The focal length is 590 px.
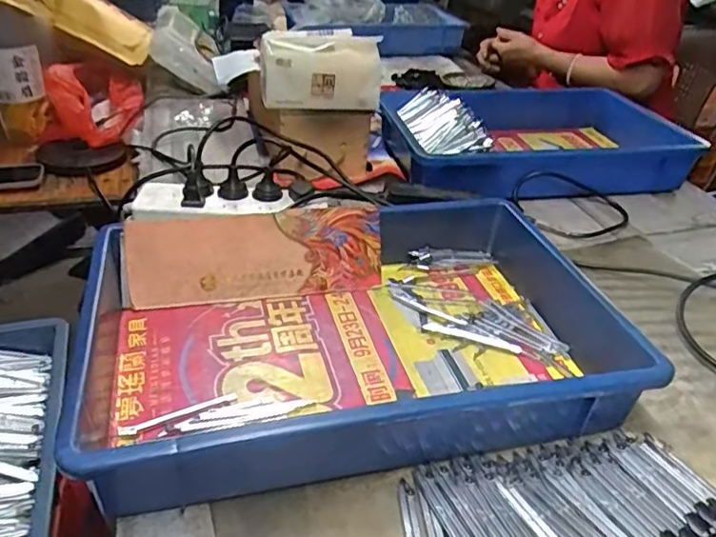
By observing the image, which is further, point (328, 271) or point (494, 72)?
point (494, 72)

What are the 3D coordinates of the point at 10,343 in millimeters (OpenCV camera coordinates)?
(-386, 83, 657)

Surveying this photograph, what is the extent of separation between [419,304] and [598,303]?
165mm

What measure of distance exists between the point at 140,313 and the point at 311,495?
244mm

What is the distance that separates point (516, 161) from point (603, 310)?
30.3cm

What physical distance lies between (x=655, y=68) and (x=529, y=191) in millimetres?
497

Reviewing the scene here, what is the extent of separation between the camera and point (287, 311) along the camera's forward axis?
56.6 cm

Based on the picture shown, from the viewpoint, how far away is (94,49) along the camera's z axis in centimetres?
97.5

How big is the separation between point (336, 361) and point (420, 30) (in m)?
1.027

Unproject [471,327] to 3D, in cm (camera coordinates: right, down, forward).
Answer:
(10.7, 5.5, 55.3)

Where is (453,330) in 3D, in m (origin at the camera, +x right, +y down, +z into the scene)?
(0.089, 0.058, 0.552)

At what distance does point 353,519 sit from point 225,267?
0.269 metres

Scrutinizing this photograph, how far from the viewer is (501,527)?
0.379m

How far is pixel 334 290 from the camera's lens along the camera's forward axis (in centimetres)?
59.1

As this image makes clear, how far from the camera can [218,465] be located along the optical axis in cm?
36.7

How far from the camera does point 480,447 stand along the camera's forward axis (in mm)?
455

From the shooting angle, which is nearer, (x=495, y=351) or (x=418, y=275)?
(x=495, y=351)

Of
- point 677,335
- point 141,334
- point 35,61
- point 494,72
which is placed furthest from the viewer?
point 494,72

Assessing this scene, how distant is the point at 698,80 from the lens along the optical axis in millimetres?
1262

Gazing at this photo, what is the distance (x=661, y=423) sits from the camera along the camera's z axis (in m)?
0.490

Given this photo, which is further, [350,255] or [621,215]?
[621,215]

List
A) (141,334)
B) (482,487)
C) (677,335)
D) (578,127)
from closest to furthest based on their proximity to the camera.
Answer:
(482,487) → (141,334) → (677,335) → (578,127)

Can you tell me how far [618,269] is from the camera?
0.683m
